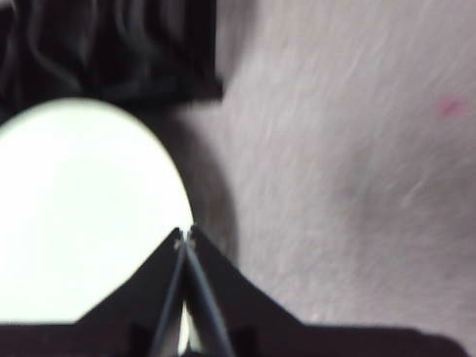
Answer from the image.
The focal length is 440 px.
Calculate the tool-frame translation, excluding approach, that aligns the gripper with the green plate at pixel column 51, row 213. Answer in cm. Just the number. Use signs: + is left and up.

+8.5, -6.5

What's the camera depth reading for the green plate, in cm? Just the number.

28.1

